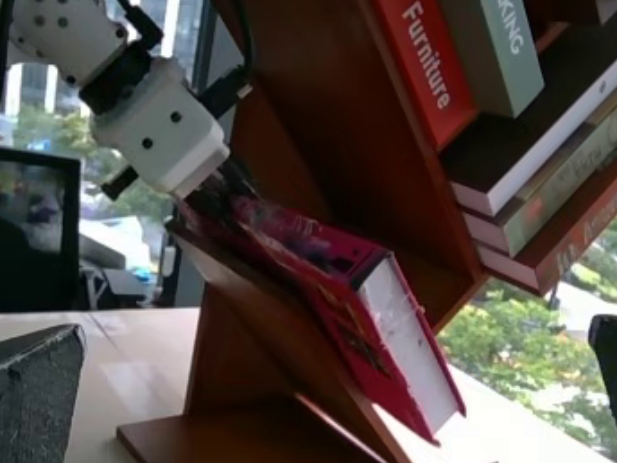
[request] Camera-wise, the surface at (x=27, y=366) or the surface at (x=422, y=22), which is closer? Answer in a sentence.
[reply] In the comparison between the surface at (x=27, y=366) and the surface at (x=422, y=22), the closer to the camera is the surface at (x=27, y=366).
[request] Give the depth of the pink book located at (x=348, y=307) relative to the camera. I need it in centimetres. Round it. Answer in a sentence.
[reply] In camera coordinates, the pink book located at (x=348, y=307) has a depth of 37 cm.
[request] Which of the surface at (x=474, y=207) or the surface at (x=95, y=422) is the shorter distance from the camera? Answer in a sentence.
[reply] Looking at the surface at (x=474, y=207) and the surface at (x=95, y=422), the camera sits closer to the surface at (x=474, y=207).
[request] Estimate the distance between the camera and the surface at (x=474, y=76). I need it in centimetres. Round it. Answer in a sentence.
[reply] The surface at (x=474, y=76) appears at a camera distance of 38 cm.
[request] need distance the pink book located at (x=348, y=307) to the surface at (x=474, y=207)
I need it in centimetres. Round it. Answer in a sentence.
[reply] The vector from the pink book located at (x=348, y=307) to the surface at (x=474, y=207) has a length of 10 cm.
[request] Between the surface at (x=95, y=422) and the surface at (x=27, y=366), how far is it? I need it in centimetres. Round it. Answer in a sentence.
[reply] In the real scene, the surface at (x=27, y=366) and the surface at (x=95, y=422) are separated by 51 cm, point to point.
